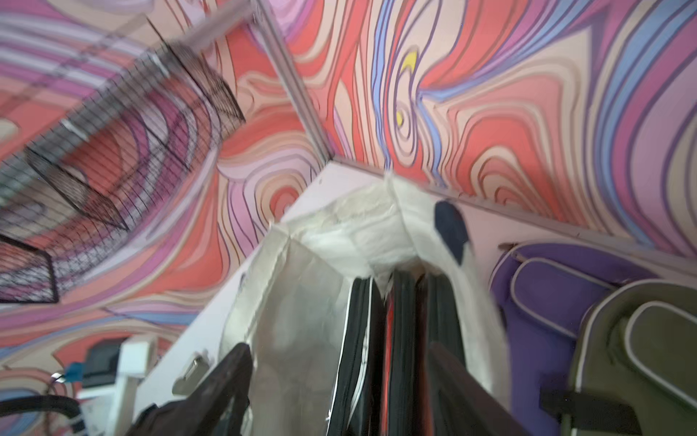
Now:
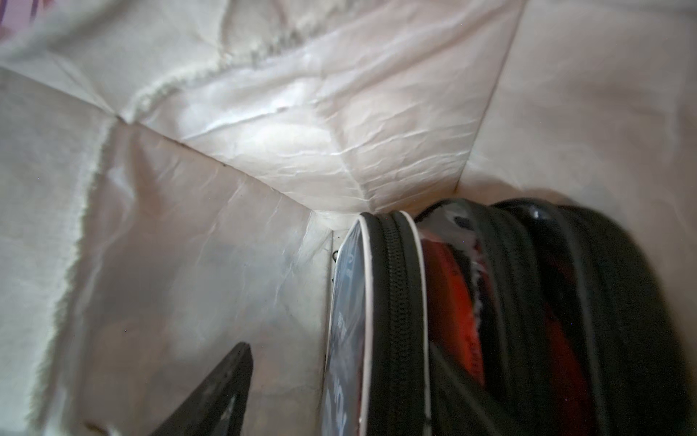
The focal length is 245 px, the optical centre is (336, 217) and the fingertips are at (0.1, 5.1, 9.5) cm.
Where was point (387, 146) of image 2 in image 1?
[374, 245]
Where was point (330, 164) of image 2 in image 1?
[351, 251]
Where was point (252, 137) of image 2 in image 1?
[322, 241]
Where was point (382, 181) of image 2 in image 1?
[376, 258]
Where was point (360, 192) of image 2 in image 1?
[366, 263]
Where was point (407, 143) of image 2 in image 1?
[382, 244]
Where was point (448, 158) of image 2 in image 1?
[405, 250]
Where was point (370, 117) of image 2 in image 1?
[364, 236]
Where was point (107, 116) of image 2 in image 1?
[287, 236]
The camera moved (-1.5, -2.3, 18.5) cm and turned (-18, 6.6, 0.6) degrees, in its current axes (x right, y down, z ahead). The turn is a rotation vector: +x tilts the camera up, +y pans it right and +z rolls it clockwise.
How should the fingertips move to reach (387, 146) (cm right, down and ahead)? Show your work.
In image 1: (374, 245)
Lens distortion: small
Without the rotation = (374, 245) rotated by (18, -6.6, -0.6) degrees = (345, 167)
Disparity in x = 345 − 387 = -42 px
Pixels from centre = 345 − 336 = 9 px
Depth = (focal length × move right − pixels from centre × move ahead) ÷ disparity = (245 × (-1.5) − 9 × 18.5) ÷ (-42) = (-367.5 − 166.5) ÷ (-42) = -534 ÷ (-42) = 12.7 cm
Right of the camera ≈ 2.6 cm
Down from the camera ≈ -3.5 cm
Offset = (right, down, depth) − fingertips = (2.6, -3.5, 12.7) − (0.1, 5.1, 9.5) = (2.5, -8.6, 3.2) cm
Between the fingers? no
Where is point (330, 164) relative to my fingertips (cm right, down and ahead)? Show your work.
In image 1: (351, 251)
Lens distortion: small, but non-square pixels can throw off triangulation
Depth ≈ 13.2 cm
Right of the camera ≈ -0.3 cm
Down from the camera ≈ -2.7 cm
Offset = (right, down, depth) − fingertips = (-0.3, -2.7, 13.2) − (0.1, 5.1, 9.5) = (-0.4, -7.8, 3.7) cm
Between the fingers? no
